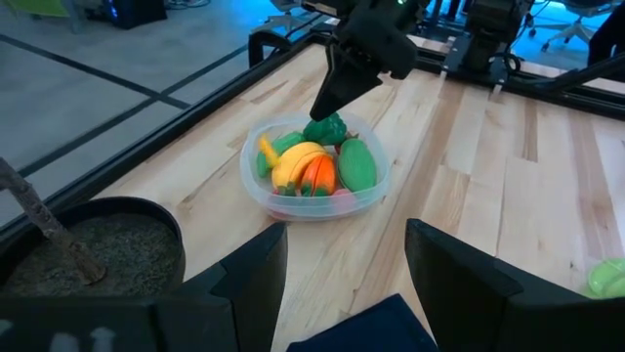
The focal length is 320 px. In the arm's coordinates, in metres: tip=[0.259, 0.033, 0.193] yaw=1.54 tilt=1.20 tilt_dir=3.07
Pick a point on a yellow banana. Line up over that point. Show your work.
Yellow banana: pixel (296, 159)
Where the gripper would land: below the picture
Offset right in the picture ≈ -0.018 m
Offset up in the picture ≈ 0.239 m
Picture right, in the arm's axes = (cos(yaw), sin(yaw)) = (cos(1.54), sin(1.54)) = (0.031, 1.000)
Picture up, in the arm's axes = (-sin(yaw), cos(yaw)) = (-1.000, 0.031)
Move = offset right × picture right + offset up × picture up = -0.018 × (0.031, 1.000) + 0.239 × (-1.000, 0.031) = (-0.240, -0.011) m
Goal = tip + move = (0.259, 0.033) + (-0.240, -0.011) = (0.019, 0.022) m
Length of the move = √((-0.240)² + (-0.011)²) = 0.240 m
Lined up already (within 0.02 m)? 0.240 ≥ 0.02, so no
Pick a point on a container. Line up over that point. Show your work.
Container: pixel (287, 208)
Where the gripper would land: below the picture
Offset right in the picture ≈ -0.024 m
Offset up in the picture ≈ 0.157 m
Picture right, in the arm's axes = (cos(yaw), sin(yaw)) = (cos(1.54), sin(1.54)) = (0.031, 1.000)
Picture up, in the arm's axes = (-sin(yaw), cos(yaw)) = (-1.000, 0.031)
Move = offset right × picture right + offset up × picture up = -0.024 × (0.031, 1.000) + 0.157 × (-1.000, 0.031) = (-0.158, -0.019) m
Goal = tip + move = (0.259, 0.033) + (-0.158, -0.019) = (0.101, 0.014) m
Length of the move = √((-0.158)² + (-0.019)²) = 0.159 m
Lined up already (within 0.02 m)? 0.159 ≥ 0.02, so no
